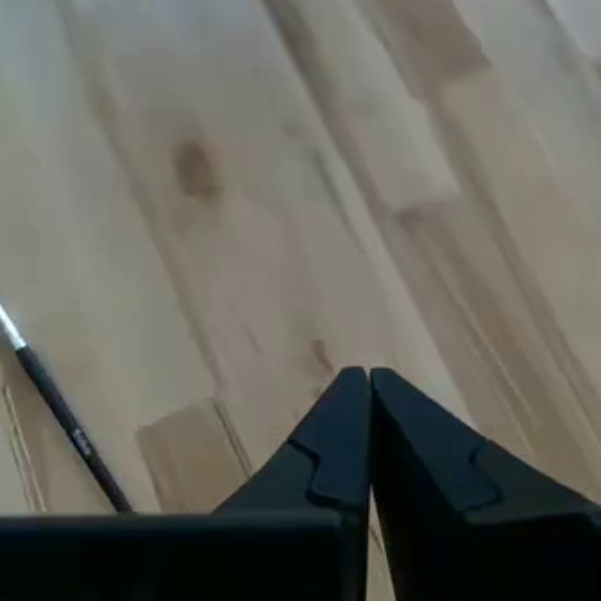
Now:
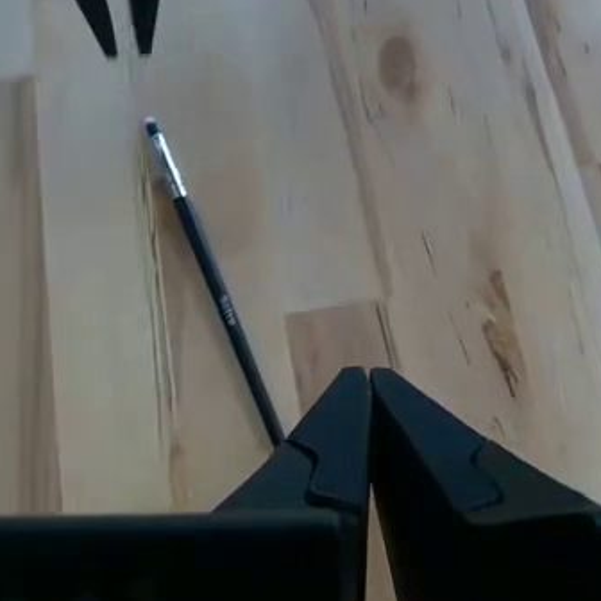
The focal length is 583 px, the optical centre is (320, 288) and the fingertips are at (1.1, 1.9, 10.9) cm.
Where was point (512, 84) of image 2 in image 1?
[301, 157]
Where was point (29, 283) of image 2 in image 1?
out of view
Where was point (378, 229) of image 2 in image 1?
[202, 330]
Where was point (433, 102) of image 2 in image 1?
[231, 197]
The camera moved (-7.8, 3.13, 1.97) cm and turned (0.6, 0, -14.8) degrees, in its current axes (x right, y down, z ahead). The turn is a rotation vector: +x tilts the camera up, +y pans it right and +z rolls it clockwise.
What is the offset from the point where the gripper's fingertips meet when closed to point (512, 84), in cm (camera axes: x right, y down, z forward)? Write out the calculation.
In image 1: (301, 157)
Lens distortion: small
Without the rotation = (301, 157) rotated by (-0.6, 0, 14.8) degrees = (334, 163)
Disparity in x = 334 - 512 = -178 px
Pixels from centre = 334 - 320 = 14 px
Depth = (focal length * move right - pixels from centre * move ahead) / disparity = (583 * (-7.8) - 14 * 1.97) / (-178) = (-4547.4 - 27.58) / (-178) = -4574.98 / (-178) = 25.7 cm
Right of the camera = (x - centre x) * depth / focal length = (512 - 320) * 25.7 / 583 = 8.5 cm
Down from the camera = (y - centre y) * depth / focal length = (84 - 288) * 25.7 / 583 = -9.0 cm
From the fingertips = (right, down, depth) - fingertips = (8.5, -9.0, 25.7) - (1.1, 1.9, 10.9) = (7.4, -10.9, 14.8) cm
Would closing now pinch that exact spot? no
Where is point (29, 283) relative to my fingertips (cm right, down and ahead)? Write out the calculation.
In image 1: out of view, so can't triangulate
Depth by eye: about 22.2 cm
Right of the camera = (x - centre x) * depth / focal length = (29 - 320) * 22.2 / 583 = -11.1 cm
Down from the camera = (y - centre y) * depth / focal length = (283 - 288) * 22.2 / 583 = -0.2 cm
From the fingertips = (right, down, depth) - fingertips = (-11.1, -0.2, 22.2) - (1.1, 1.9, 10.9) = (-12.2, -2.1, 11.3) cm
Would closing now pinch that exact spot? no
